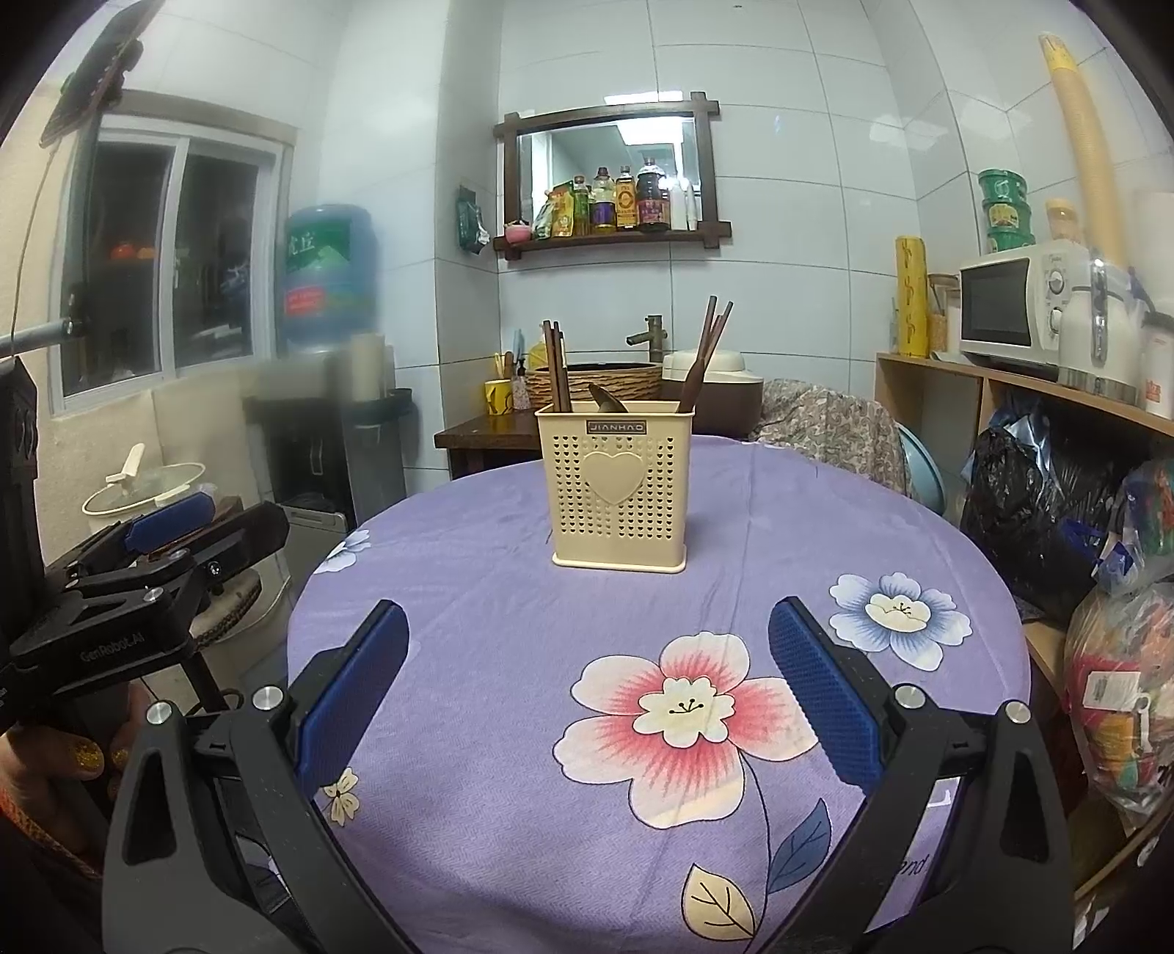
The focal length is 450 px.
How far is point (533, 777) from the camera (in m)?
0.210
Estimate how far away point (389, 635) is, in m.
0.096
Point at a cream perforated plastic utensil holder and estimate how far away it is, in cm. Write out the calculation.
Location: (617, 472)
Edge pixels: (546, 481), (687, 488)
Size in pixels = sqrt((687 - 546)**2 + (488 - 481)**2) = 141 px
Real size ~ 13.2 cm
Distance = focal length * real size / size in pixels = 450 * 13.2 / 141 = 42.1 cm
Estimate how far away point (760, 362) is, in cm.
134.9
